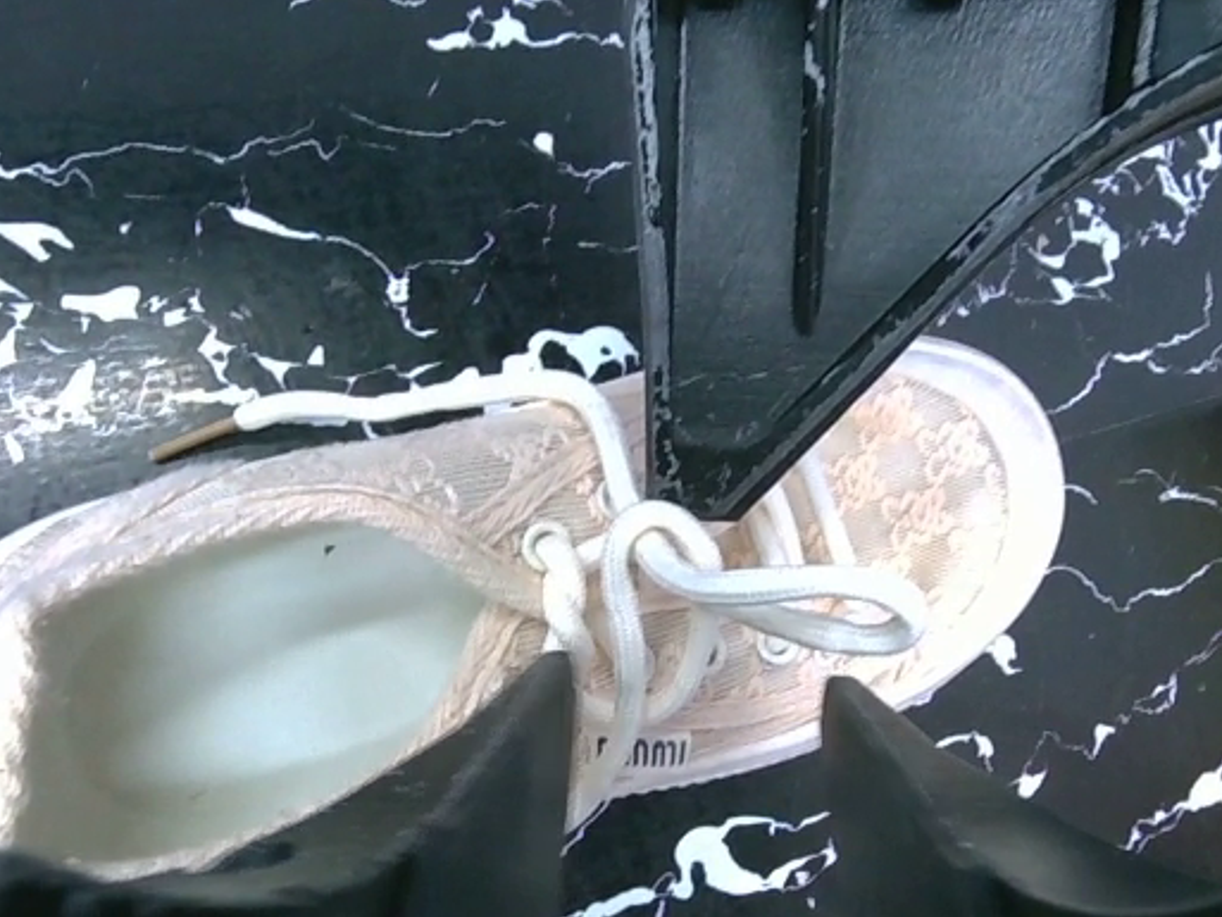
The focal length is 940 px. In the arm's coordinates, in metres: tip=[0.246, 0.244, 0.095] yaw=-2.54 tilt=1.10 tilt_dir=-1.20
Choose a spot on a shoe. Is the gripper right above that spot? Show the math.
Shoe: at (191, 658)
Where the gripper would land: (645, 701)
Offset right in the image ≈ -0.074 m
Offset up in the image ≈ 0.007 m
Image right, in the arm's axes = (cos(yaw), sin(yaw)) = (cos(-2.54), sin(-2.54)) = (-0.824, -0.566)
Image up, in the arm's axes = (-sin(yaw), cos(yaw)) = (0.566, -0.824)
Move = offset right * image right + offset up * image up = -0.074 * (-0.824, -0.566) + 0.007 * (0.566, -0.824) = (0.065, 0.036) m
New position = tip + move = (0.246, 0.244) + (0.065, 0.036) = (0.311, 0.280) m
Distance to move = sqrt(0.065^2 + 0.036^2) = 0.074 m
Lined up (within 0.02 m)? 0.074 >= 0.02, so no
